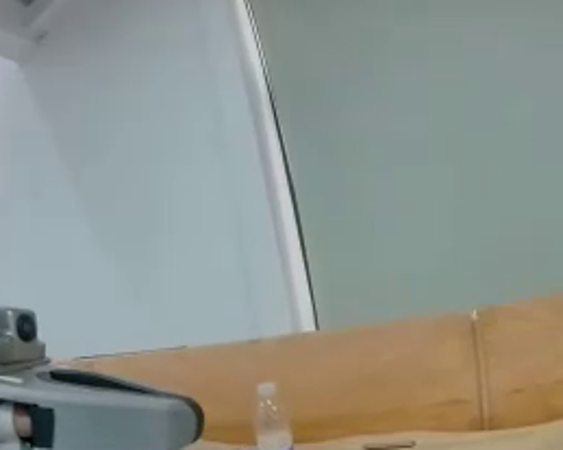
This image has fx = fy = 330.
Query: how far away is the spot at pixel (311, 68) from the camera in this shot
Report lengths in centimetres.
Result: 114.3
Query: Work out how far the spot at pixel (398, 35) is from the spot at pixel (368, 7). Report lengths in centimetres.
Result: 16.6
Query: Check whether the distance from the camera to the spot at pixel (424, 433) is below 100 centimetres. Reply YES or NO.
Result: YES
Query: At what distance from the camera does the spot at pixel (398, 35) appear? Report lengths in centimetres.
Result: 107.1
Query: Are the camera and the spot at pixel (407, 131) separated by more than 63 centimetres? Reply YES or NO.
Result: YES
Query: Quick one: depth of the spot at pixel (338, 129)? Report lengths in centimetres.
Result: 108.0
